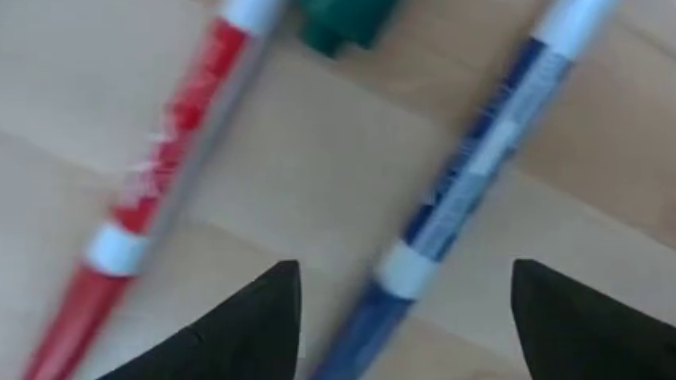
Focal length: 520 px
Of the gripper's right or left sides in the wrist camera view, which one lacks the red marker near <158, 202>? Answer in JSON.
=> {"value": "right"}
In an image editor, if I drag the gripper horizontally until it overlaps the red marker near <158, 202>, which direction, right or left, do I drag? Answer in JSON.
=> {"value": "left"}
